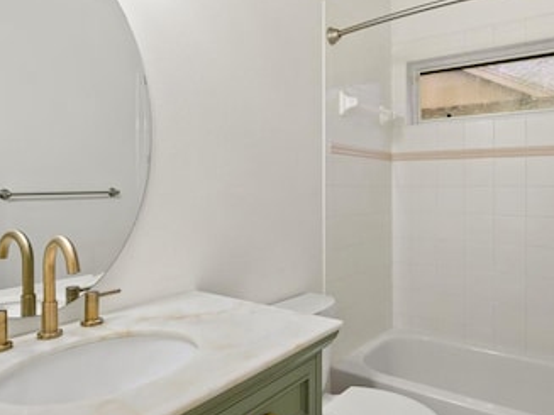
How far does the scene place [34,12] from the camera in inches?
41.8

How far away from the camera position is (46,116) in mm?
1086

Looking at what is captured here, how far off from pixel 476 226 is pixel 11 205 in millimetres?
2227

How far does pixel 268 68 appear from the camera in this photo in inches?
68.3

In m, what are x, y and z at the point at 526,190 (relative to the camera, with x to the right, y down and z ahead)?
(1.34, -0.09, 2.22)

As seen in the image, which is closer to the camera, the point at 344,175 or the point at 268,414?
the point at 268,414

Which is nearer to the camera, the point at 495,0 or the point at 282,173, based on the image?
the point at 282,173

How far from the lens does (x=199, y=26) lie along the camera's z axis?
144 cm

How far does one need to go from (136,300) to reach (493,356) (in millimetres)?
1922

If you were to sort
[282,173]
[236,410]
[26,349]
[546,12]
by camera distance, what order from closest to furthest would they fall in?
[236,410], [26,349], [282,173], [546,12]

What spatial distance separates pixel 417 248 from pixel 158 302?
1.79m

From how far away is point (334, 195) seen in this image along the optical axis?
212 centimetres

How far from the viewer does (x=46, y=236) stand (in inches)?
42.3

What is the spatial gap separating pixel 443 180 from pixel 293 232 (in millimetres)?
1139

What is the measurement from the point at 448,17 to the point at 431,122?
61 cm

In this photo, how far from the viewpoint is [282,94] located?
1.80 m

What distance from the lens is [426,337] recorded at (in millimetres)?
2472

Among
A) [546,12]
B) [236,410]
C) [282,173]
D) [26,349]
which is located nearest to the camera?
[236,410]

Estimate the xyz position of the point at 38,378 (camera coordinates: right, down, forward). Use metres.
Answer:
(-0.49, 0.35, 0.92)

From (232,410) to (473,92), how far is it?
91.5 inches

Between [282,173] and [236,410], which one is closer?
[236,410]

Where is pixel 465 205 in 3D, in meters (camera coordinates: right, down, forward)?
(1.10, -0.01, 2.42)

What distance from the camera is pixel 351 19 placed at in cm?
226
